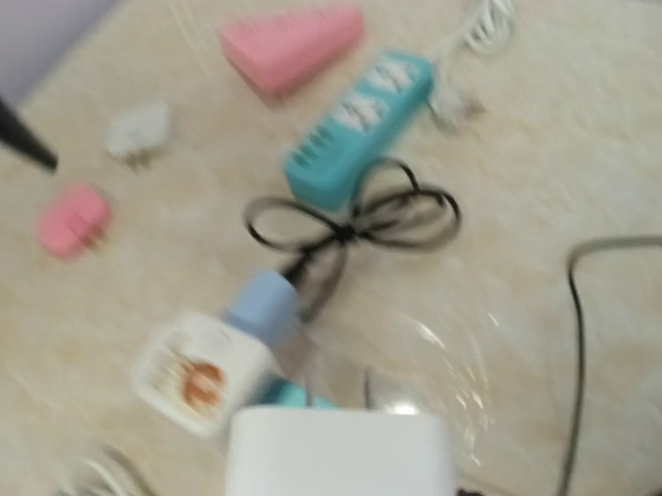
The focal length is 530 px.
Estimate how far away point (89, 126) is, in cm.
53.6
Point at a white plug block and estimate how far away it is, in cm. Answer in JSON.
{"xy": [139, 131], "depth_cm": 48.4}
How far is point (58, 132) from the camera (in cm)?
54.5
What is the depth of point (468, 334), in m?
0.325
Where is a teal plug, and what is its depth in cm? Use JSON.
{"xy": [325, 169], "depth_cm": 38.5}
